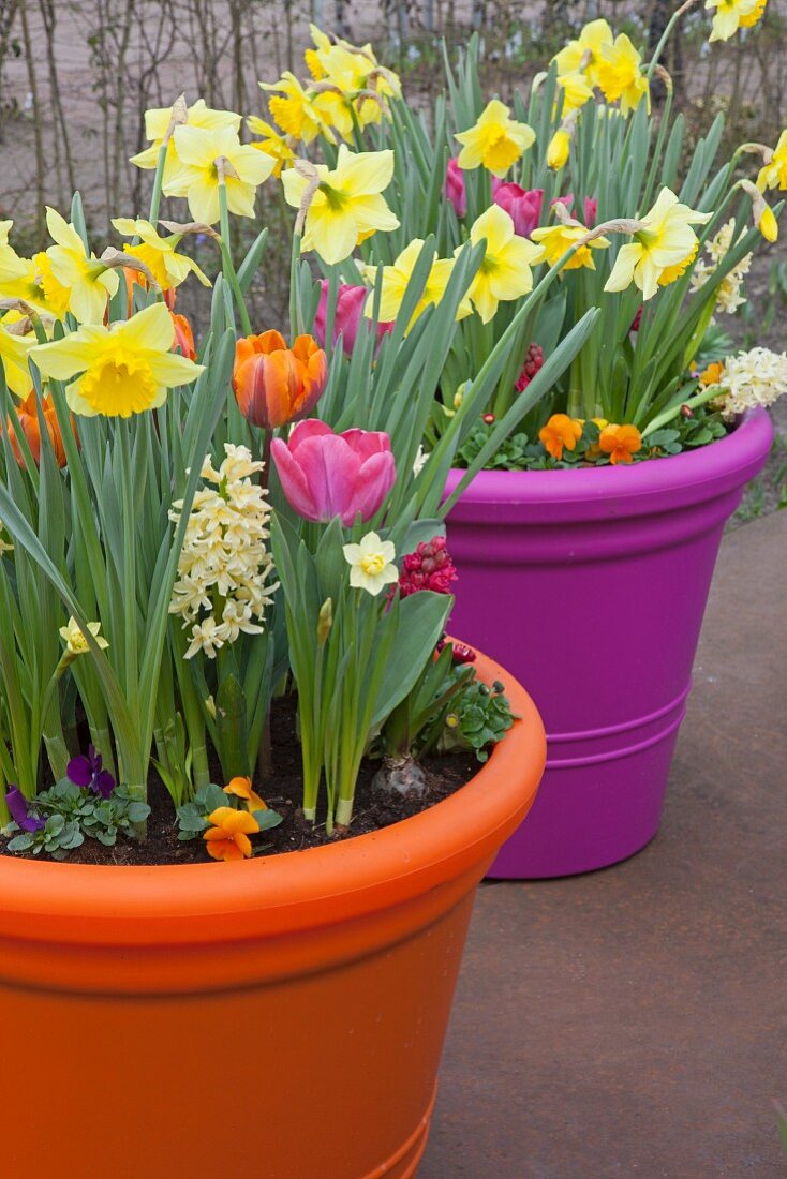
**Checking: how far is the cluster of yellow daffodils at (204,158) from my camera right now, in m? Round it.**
around 1.27 meters

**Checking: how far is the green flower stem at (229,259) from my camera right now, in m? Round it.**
around 1.29 meters

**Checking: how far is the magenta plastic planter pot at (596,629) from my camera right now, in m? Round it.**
around 1.84 meters

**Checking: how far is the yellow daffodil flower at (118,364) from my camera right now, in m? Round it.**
around 1.07 meters

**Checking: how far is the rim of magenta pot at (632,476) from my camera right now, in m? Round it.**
around 1.75 meters

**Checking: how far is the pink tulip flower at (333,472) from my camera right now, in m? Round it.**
around 1.19 meters

